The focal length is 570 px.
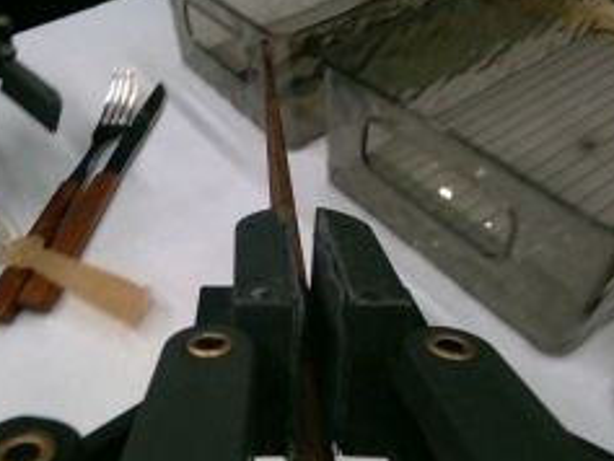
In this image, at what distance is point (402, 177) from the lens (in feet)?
0.864

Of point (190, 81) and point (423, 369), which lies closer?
point (423, 369)

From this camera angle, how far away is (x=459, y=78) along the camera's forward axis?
0.353 metres

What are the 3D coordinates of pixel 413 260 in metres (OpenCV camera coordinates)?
(0.050, 0.014, 0.279)

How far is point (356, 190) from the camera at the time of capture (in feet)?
0.983

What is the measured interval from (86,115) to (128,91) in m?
0.034

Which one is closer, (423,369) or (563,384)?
(423,369)

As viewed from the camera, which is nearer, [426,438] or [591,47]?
[426,438]

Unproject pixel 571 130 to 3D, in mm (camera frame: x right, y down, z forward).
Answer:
(151, -58, 342)

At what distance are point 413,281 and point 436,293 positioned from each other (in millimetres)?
12

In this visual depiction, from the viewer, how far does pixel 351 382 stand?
2.96 inches

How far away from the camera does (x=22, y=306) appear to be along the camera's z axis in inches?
10.34

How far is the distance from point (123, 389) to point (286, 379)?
0.186 meters

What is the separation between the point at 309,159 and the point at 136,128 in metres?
0.119

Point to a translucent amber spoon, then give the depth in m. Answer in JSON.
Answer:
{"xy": [60, 273], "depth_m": 0.259}

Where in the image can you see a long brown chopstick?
(278, 146)

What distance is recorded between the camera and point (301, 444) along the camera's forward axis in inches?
3.09

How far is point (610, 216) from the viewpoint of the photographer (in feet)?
0.964

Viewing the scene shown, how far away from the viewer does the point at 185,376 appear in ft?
0.203
